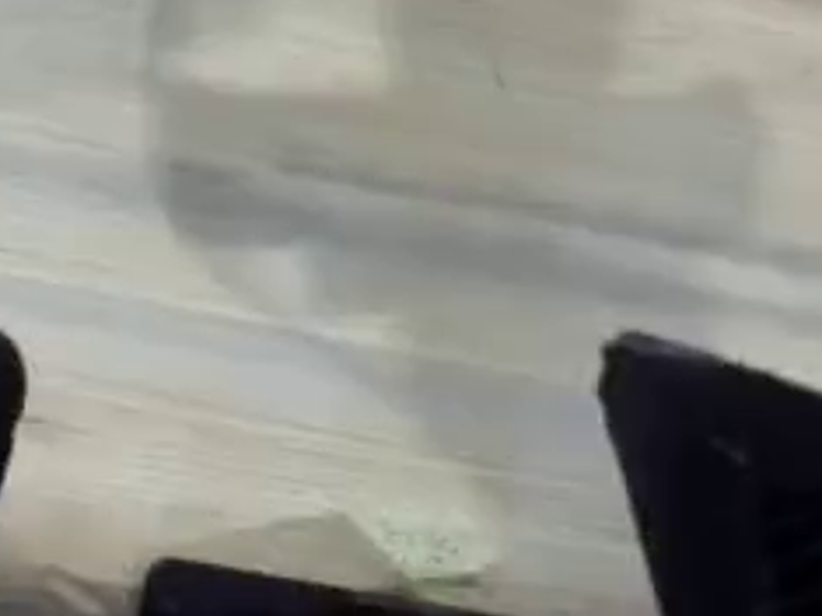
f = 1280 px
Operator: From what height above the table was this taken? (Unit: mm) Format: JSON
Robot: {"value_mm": 422}
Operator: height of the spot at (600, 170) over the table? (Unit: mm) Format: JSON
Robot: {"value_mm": 0}
